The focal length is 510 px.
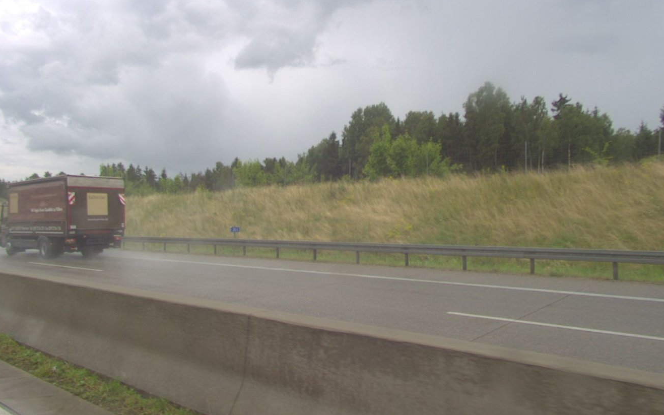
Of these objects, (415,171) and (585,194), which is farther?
(415,171)

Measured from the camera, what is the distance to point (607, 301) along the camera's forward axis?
9361mm

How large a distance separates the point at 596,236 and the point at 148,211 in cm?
1672

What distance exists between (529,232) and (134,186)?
50.3 feet

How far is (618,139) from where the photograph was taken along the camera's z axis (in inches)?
3283

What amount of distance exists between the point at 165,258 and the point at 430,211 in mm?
11835

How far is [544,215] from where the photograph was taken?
788 inches

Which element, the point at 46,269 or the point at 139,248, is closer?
the point at 46,269

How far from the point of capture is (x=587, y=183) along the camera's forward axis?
20.7 meters

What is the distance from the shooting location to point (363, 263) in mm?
17395

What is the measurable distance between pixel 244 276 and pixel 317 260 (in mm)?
5766

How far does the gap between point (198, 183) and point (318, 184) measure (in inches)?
451

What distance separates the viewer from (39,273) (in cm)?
1481

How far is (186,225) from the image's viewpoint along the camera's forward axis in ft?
106

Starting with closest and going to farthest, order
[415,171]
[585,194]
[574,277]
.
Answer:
[574,277] < [585,194] < [415,171]

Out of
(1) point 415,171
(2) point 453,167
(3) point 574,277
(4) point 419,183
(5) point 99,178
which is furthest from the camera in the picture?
(1) point 415,171

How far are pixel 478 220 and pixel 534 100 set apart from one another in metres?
56.6

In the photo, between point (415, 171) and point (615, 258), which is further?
point (415, 171)

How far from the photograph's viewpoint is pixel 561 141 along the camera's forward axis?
227 feet

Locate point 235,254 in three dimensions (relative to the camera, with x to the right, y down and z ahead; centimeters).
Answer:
(-448, 211, 2320)

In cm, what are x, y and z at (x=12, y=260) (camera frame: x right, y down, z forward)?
(-1294, 209, 1967)

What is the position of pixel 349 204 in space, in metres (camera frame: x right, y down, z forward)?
(0.84, -0.15, 26.47)

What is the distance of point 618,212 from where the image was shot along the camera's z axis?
18.6 metres
